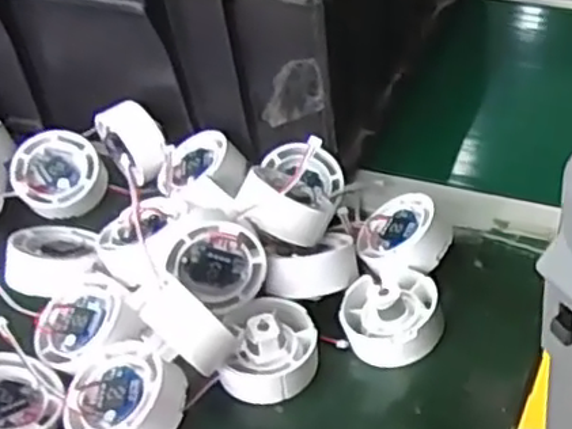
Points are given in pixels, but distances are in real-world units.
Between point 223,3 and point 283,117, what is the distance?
0.084 m

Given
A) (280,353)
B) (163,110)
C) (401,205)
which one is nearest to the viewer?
(280,353)

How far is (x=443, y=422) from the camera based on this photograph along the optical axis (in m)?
0.388

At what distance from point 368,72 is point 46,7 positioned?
0.221 metres

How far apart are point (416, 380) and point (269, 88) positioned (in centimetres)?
21.4

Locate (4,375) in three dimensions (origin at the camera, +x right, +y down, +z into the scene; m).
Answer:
(-0.137, 0.081, 0.424)

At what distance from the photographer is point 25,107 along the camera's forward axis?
24.47 inches

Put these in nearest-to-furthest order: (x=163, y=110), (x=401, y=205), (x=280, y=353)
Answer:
(x=280, y=353), (x=401, y=205), (x=163, y=110)

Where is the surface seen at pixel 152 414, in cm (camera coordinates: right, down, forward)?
(-6.1, 9.6, 39.1)

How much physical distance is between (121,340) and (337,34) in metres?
0.214

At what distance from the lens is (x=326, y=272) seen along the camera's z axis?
45.0 centimetres

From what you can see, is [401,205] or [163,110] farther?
[163,110]

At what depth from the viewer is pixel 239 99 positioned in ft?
1.727

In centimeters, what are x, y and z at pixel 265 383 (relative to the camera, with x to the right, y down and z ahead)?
(-0.9, 8.8, 41.4)

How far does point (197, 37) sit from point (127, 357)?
0.682 feet

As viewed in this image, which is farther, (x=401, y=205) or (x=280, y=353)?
(x=401, y=205)

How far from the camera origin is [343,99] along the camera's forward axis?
514 millimetres

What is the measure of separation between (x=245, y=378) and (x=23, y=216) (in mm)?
225

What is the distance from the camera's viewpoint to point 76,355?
43.0cm

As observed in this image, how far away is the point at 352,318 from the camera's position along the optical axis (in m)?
0.438

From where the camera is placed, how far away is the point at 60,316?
455mm

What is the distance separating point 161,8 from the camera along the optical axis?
0.499 metres
